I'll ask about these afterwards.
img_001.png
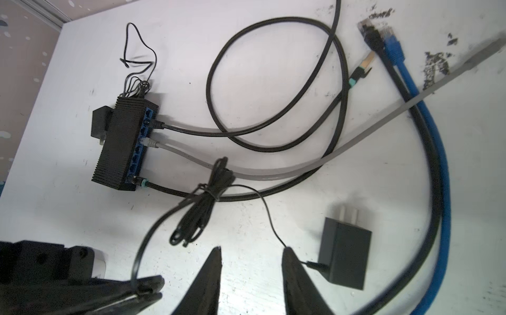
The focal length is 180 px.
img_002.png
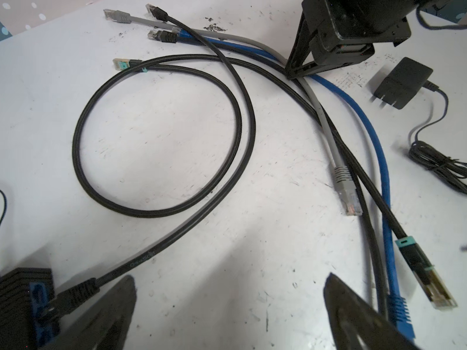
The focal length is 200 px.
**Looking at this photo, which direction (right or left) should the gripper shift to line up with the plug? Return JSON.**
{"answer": "right"}

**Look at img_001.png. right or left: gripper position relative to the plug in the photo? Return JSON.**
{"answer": "left"}

